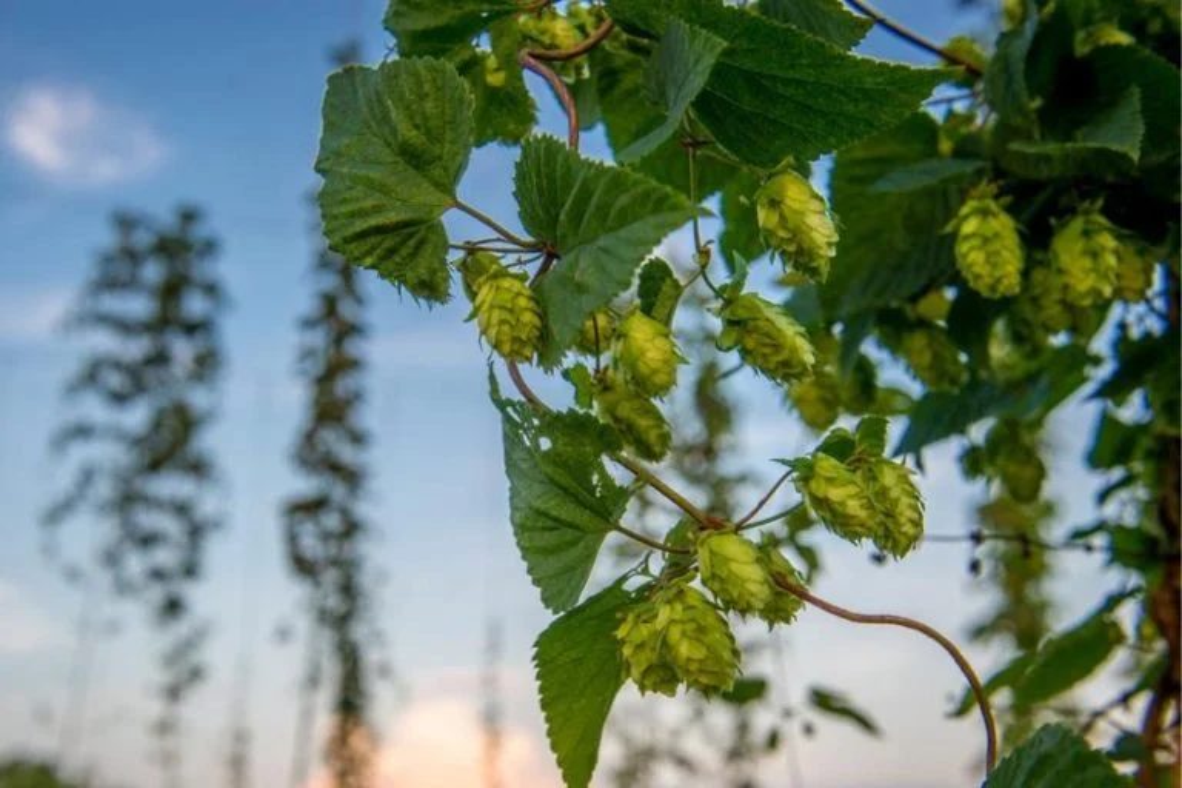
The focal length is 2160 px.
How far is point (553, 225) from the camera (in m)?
0.69
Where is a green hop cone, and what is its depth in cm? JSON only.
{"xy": [798, 223], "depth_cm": 71.7}
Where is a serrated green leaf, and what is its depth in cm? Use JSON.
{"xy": [393, 166], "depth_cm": 71.1}
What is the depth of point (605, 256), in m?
0.65
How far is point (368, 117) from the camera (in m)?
0.71
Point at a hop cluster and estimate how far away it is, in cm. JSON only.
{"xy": [679, 642], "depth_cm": 67.5}
